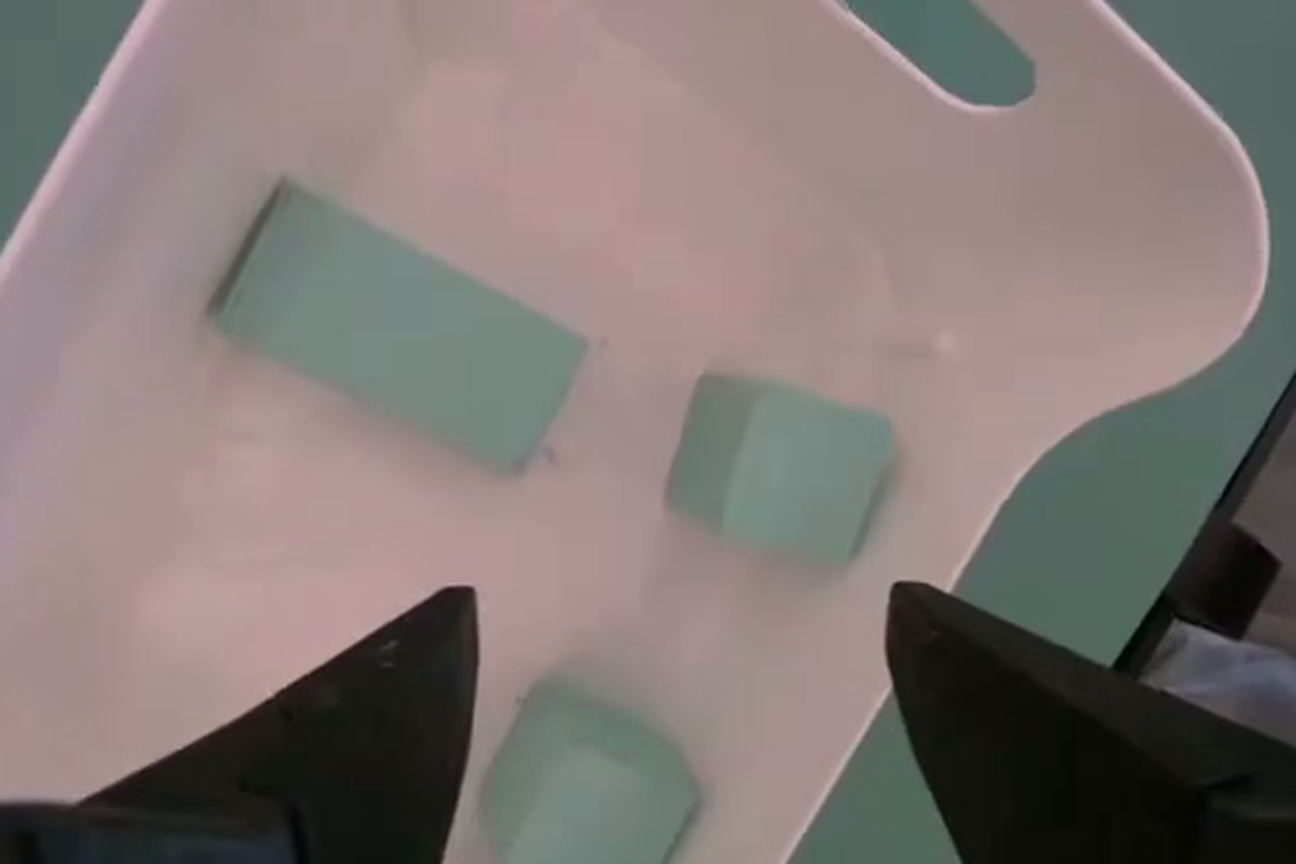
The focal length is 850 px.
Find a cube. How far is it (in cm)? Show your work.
Pixel: (782, 464)
Edge pixels: (756, 546), (802, 391)
Span in the image = √((802 - 756)² + (546 - 391)²) = 162 px
Physical span ≈ 3.3 cm
Distance = focal length × physical span / span in the image = 850 × 3.3 / 162 = 17.3 cm
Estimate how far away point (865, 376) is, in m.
0.194
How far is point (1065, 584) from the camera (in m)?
0.226
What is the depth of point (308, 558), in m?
0.171
